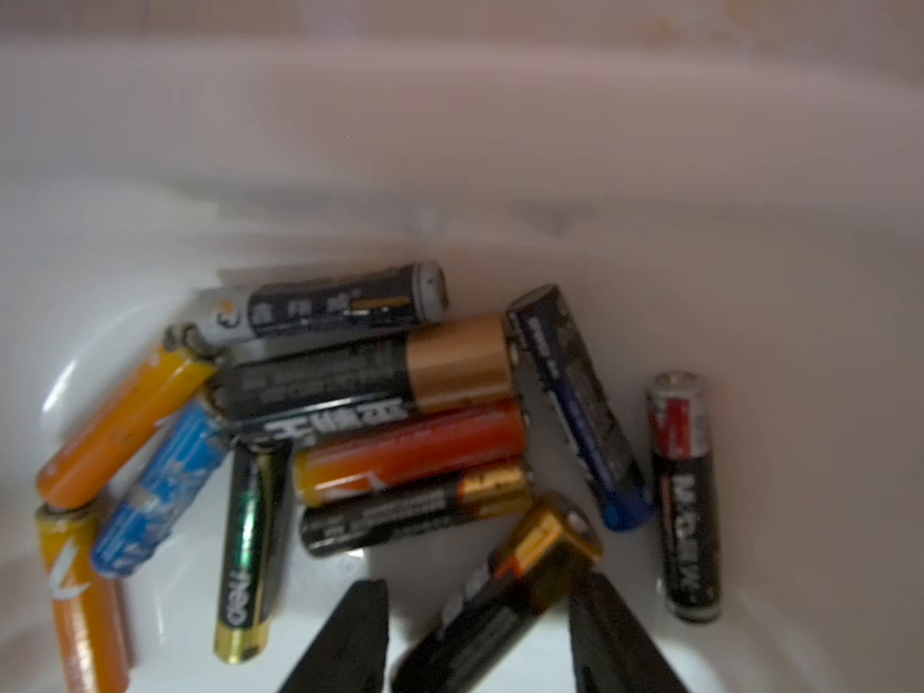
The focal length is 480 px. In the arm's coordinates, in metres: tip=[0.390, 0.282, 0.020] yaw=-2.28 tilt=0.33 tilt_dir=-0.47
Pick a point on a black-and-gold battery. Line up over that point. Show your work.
Black-and-gold battery: pixel (531, 571)
Spot straight below the gripper: (475, 617)
Gap right in the image ≈ 0.011 m
Gap up in the image ≈ 0.013 m
Image right, in the arm's axes = (cos(yaw), sin(yaw)) = (cos(-2.28), sin(-2.28)) = (-0.651, -0.759)
Image up, in the arm's axes = (-sin(yaw), cos(yaw)) = (0.759, -0.651)
Move = gap right × image right + gap up × image up = 0.011 × (-0.651, -0.759) + 0.013 × (0.759, -0.651) = (0.003, -0.017) m
New position = tip + move = (0.390, 0.282) + (0.003, -0.017) = (0.393, 0.265) m
Distance to move = √(0.003² + (-0.017)²) = 0.017 m
Lined up before the move (within 0.02 m)? 0.017 < 0.02, so yes
